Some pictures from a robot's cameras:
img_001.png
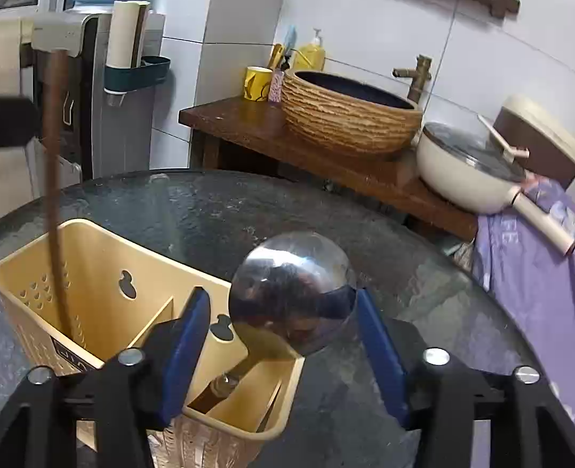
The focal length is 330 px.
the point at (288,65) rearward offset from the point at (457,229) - 13 in.
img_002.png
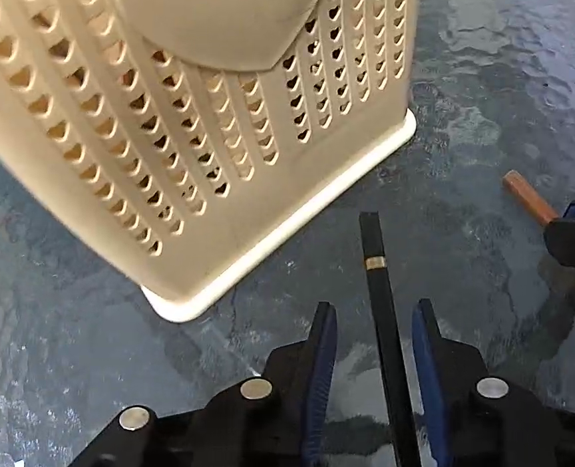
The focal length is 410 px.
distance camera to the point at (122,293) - 6 in.
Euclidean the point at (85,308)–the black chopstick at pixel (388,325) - 5 in.
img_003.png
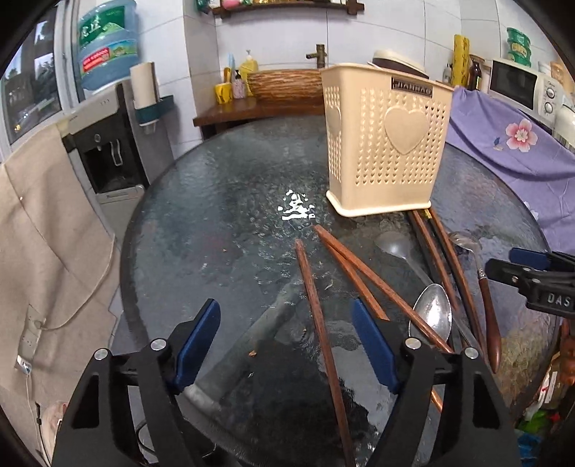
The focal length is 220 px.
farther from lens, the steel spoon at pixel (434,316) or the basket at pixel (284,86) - The basket.
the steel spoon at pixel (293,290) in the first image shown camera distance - 4 in.
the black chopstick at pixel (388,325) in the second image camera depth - 5 in.
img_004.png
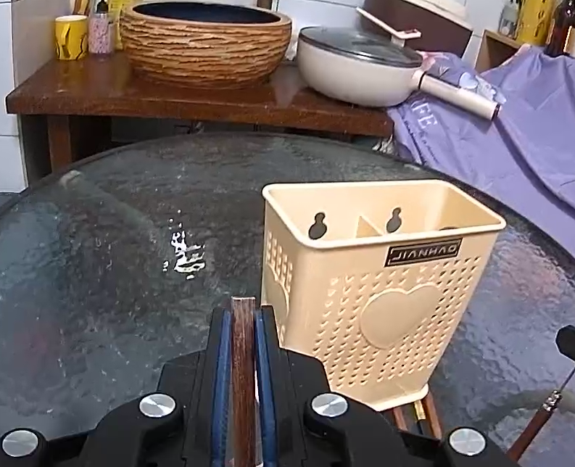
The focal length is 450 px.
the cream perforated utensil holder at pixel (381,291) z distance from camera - 9 in.
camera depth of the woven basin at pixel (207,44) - 30 in.
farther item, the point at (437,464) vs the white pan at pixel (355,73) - The white pan at pixel (355,73).
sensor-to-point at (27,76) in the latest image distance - 32 in.
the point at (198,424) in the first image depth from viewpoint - 4 in.
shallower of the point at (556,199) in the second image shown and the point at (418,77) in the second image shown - The point at (556,199) in the second image shown.
